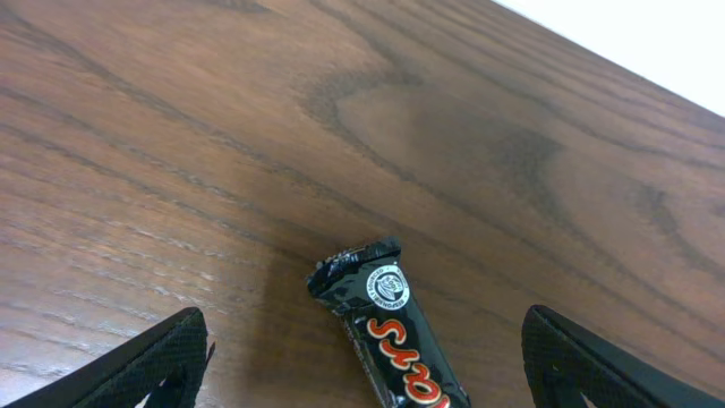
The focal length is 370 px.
Distance of pixel x=31, y=333 from the lens in metres? Tell me briefly.
Answer: About 0.12 m from the camera.
Which is the far one, pixel x=41, y=31 or pixel x=577, y=102? Answer in a sentence.
Answer: Pixel x=577, y=102 is further away.
Is the distance from the camera to pixel x=290, y=346 greater than the distance to pixel x=278, y=64? Return a boolean.
Answer: false
Tell me the distance between the camera and pixel x=121, y=309. Measure in metres. Tell me briefly.
Answer: 0.12 m.
Depth to pixel x=40, y=169, please. Measure in metres. Answer in a sentence.
Answer: It's 0.13 m away.
